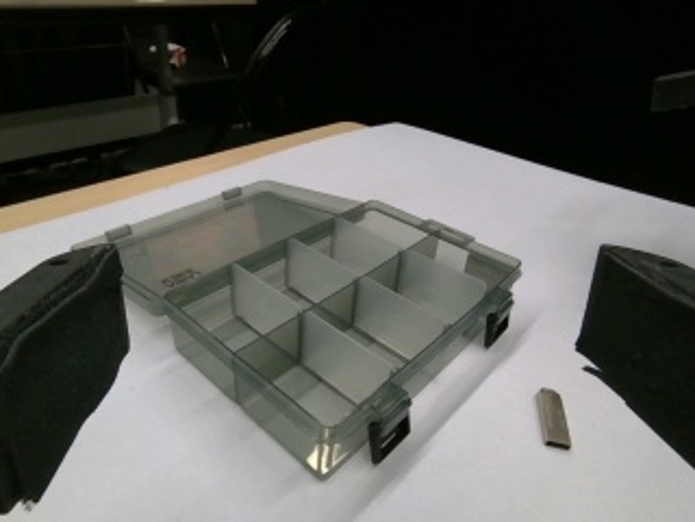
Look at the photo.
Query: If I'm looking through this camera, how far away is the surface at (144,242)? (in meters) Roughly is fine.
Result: 0.37 m.
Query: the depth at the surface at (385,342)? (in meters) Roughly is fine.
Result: 0.30 m.
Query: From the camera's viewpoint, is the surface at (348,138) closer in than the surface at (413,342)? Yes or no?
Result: No.
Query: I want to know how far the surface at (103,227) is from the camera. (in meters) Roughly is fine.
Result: 0.40 m.
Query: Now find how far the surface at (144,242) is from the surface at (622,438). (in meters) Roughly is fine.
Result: 0.35 m.
